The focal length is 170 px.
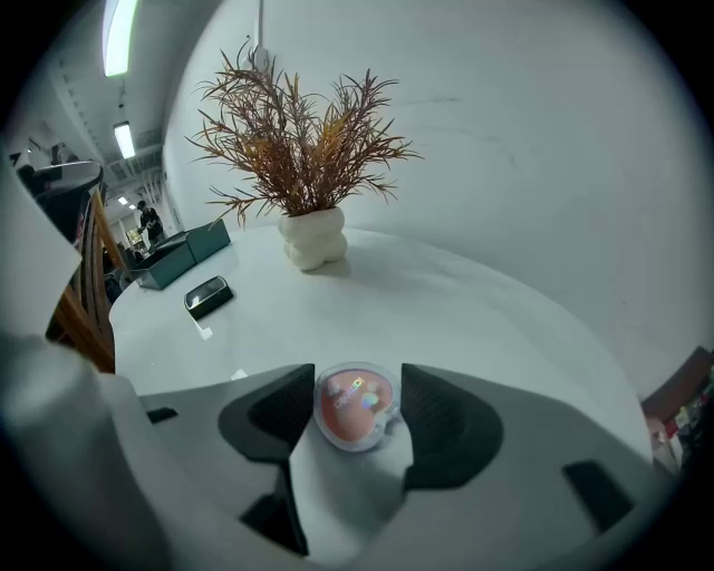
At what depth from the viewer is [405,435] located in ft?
0.256

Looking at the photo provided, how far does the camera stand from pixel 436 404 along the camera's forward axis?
2.38 inches

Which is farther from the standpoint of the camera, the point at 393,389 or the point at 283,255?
the point at 283,255

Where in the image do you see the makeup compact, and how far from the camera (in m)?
[355, 405], 0.084 m

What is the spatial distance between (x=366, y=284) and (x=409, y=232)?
0.665 feet

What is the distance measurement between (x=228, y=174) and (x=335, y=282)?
0.860m

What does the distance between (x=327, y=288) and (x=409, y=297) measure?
98 mm

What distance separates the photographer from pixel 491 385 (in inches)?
2.03

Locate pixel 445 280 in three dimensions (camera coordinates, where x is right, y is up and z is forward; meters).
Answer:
(0.114, 0.003, 0.198)

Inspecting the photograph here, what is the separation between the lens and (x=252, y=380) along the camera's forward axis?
6.3 cm

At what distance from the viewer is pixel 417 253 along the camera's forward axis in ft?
0.868

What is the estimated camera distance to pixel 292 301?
18.9cm

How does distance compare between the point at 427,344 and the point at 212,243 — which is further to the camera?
the point at 212,243

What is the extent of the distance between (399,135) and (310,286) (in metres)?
0.317

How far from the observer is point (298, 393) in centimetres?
7.5

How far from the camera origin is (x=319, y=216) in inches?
8.31

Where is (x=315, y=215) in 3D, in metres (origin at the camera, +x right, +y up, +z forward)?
(-0.052, 0.087, 0.208)

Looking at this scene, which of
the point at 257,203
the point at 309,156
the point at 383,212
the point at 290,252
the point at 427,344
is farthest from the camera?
the point at 257,203
